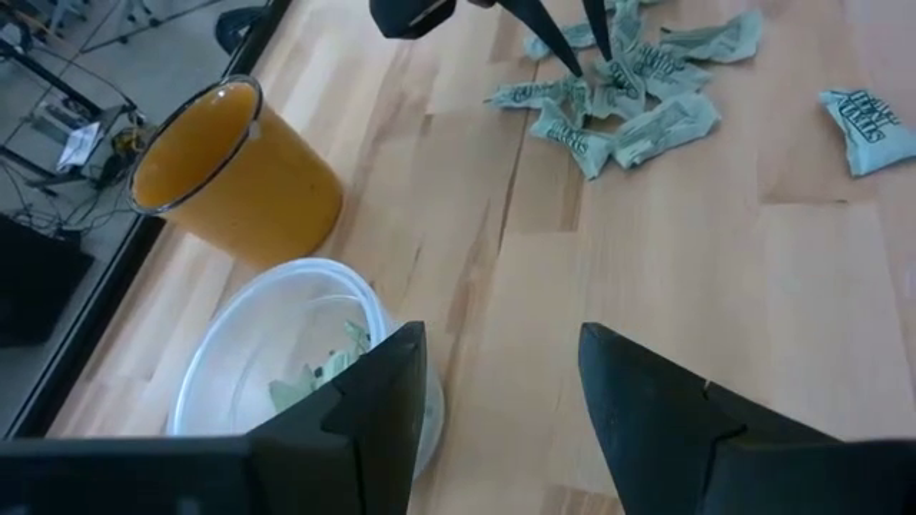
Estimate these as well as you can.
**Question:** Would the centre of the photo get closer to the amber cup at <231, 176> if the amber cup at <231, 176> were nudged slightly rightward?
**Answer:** yes

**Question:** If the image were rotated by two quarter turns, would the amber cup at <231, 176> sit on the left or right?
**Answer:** right

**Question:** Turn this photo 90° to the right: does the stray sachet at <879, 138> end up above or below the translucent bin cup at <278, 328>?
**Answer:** below

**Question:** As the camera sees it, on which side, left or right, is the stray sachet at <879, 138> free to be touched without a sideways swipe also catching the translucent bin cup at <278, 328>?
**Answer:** right

